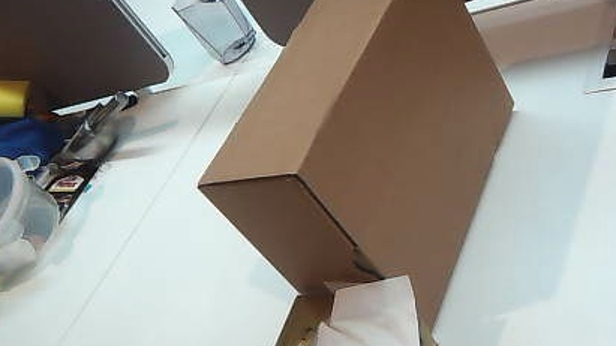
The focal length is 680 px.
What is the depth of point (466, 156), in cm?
52.6
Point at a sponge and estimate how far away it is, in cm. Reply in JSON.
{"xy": [3, 99], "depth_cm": 110.3}
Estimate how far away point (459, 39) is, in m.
0.52
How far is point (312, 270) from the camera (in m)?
0.47
